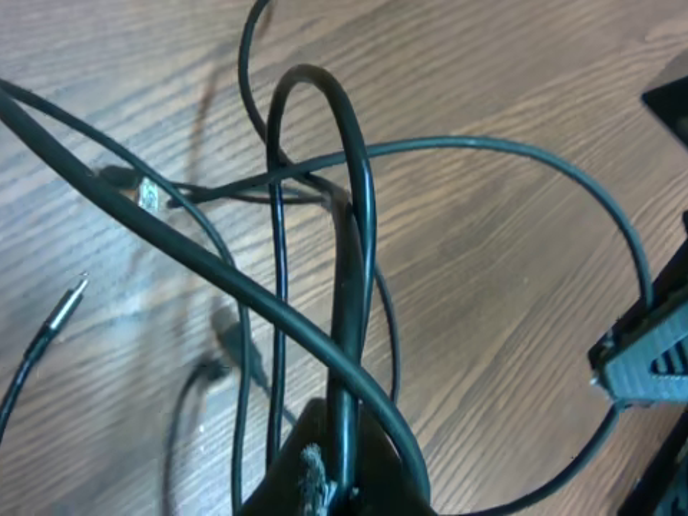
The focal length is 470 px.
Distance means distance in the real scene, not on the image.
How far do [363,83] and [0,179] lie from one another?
0.240 m

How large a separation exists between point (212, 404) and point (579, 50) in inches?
19.74

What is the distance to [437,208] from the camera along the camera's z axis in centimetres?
36.7

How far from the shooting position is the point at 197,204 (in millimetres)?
279

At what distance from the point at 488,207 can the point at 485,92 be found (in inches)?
4.18

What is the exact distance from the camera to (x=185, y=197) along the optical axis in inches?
10.86

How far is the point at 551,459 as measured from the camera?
0.385 metres

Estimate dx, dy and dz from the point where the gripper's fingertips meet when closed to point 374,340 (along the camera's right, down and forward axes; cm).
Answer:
(2.2, 2.3, 22.8)

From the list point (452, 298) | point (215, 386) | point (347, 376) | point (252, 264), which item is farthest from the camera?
point (452, 298)

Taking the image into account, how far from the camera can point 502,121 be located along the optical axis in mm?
418

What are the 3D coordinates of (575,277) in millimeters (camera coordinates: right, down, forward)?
(216, 18, 433)

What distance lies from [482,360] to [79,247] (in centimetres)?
29.0

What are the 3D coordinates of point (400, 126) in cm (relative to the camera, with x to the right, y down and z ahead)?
(4.4, -10.2, 36.2)

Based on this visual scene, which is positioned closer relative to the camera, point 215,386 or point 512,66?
point 215,386

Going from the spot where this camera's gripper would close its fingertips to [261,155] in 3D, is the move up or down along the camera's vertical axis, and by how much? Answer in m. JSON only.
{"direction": "up", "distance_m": 0.101}

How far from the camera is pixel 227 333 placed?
276 millimetres

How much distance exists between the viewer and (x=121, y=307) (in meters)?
0.252

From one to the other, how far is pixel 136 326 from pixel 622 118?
0.531 metres

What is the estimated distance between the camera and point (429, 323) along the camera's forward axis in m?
0.347

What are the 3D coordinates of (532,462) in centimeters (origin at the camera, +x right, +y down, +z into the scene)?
(15.3, 16.6, 37.5)

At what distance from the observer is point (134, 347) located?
25.2 cm

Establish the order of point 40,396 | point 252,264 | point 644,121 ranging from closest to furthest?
1. point 40,396
2. point 252,264
3. point 644,121

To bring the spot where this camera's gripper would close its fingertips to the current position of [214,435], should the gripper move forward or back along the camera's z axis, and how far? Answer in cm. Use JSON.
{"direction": "forward", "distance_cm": 16.9}

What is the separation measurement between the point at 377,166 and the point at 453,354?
0.153 metres

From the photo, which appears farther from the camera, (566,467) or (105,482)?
(566,467)

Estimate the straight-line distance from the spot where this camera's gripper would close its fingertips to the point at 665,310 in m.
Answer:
0.131

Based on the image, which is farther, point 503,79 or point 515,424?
point 503,79
